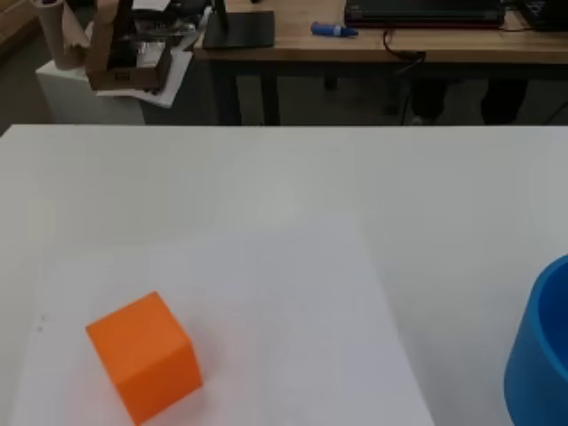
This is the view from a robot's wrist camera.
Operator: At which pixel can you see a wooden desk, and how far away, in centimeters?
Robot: (373, 41), 119.2 centimetres
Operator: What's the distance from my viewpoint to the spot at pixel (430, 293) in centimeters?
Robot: The depth of the spot at pixel (430, 293) is 51.7 centimetres.
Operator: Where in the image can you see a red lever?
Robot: This image doesn't seem to have a red lever in it.
